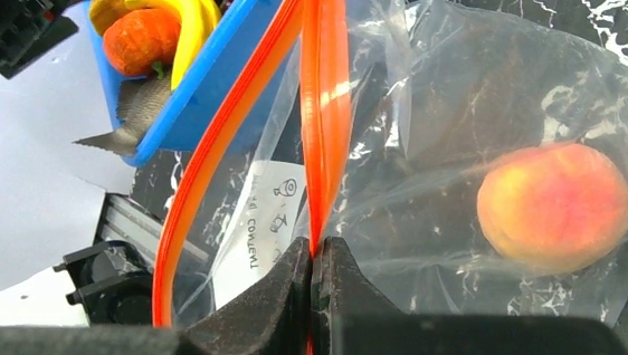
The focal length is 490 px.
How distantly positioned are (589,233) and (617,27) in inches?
5.21

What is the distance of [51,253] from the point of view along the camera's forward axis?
0.73 m

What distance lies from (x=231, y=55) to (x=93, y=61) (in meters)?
0.39

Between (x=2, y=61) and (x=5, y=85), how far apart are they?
32.1 centimetres

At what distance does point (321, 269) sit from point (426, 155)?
278 mm

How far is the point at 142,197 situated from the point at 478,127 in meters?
0.50

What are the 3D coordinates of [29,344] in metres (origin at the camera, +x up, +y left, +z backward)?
(-0.012, 0.020, -0.034)

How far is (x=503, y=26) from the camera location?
35.4 cm

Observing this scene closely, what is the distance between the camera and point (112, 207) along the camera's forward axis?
761mm

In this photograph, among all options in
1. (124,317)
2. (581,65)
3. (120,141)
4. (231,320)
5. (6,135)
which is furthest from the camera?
(6,135)

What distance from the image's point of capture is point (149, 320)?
1.437 feet

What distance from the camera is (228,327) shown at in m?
0.08

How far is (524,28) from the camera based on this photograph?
34.2cm

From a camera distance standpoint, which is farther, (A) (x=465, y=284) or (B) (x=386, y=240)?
(B) (x=386, y=240)

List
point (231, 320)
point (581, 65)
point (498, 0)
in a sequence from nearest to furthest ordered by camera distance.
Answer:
1. point (231, 320)
2. point (581, 65)
3. point (498, 0)

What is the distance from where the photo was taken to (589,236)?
28.8 cm

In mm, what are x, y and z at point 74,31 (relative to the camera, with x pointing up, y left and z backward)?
(134, 219, -459)

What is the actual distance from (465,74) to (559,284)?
170mm

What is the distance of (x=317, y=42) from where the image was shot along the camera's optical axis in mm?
140

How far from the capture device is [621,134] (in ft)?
0.93

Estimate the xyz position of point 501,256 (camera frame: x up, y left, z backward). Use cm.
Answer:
(-5.6, -13.2, -33.3)

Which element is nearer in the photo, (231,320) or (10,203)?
(231,320)
